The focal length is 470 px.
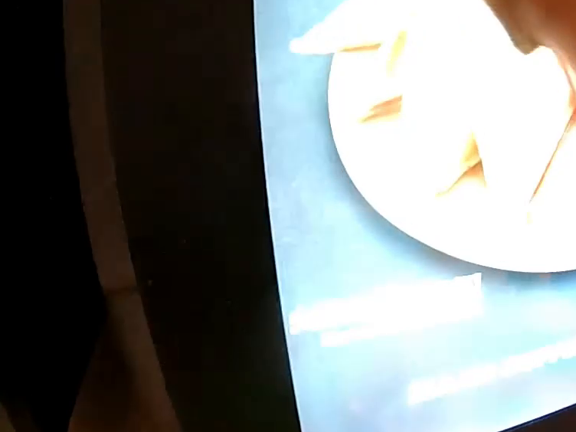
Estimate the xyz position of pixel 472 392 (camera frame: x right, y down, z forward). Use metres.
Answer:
(0.155, 0.149, 0.356)

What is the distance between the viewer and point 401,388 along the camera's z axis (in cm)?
34.1

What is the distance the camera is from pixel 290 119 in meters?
0.275

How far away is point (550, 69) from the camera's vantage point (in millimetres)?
286

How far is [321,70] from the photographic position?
0.901 feet

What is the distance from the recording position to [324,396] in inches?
12.81

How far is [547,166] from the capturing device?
12.25 inches

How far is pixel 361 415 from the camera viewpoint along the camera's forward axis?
13.27 inches

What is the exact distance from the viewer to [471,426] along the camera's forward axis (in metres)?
0.363

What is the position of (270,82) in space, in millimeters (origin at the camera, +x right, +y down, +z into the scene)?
(-12, -78, 267)

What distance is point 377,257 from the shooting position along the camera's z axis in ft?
1.034
